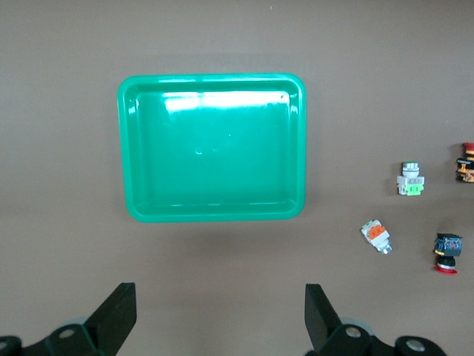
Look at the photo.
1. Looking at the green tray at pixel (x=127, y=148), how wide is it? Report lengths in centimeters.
33
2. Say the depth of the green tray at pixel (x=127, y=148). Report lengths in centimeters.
51
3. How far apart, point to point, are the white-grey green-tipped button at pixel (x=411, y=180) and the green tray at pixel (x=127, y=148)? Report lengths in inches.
21
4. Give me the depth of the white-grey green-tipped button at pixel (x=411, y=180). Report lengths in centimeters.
54
